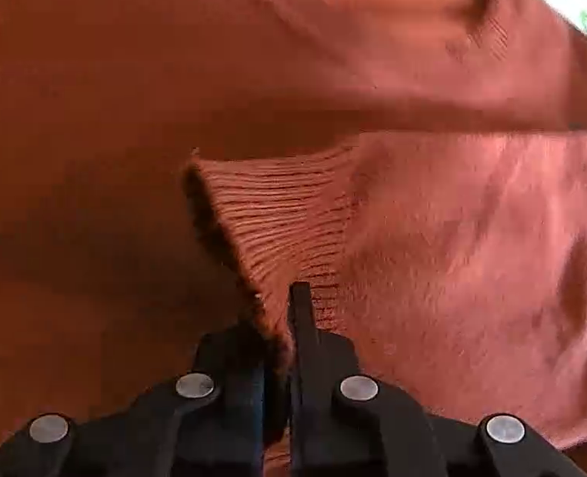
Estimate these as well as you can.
Of pixel (539, 397) and pixel (538, 89), the more remote from the camera is pixel (538, 89).
The camera depth at pixel (469, 161) is 17.9 cm.
Pixel (381, 255) has a depth from the camera of 15.3 cm.
Relative to the camera, pixel (68, 411) sits at a depth of 13.2 cm.
The distance from the camera to pixel (8, 21) comes out to 15.9 cm.
The distance from the camera to pixel (493, 25) comes out to 23.5 cm.
The estimated distance from pixel (68, 411) to pixel (381, 255) is 11.2 cm.
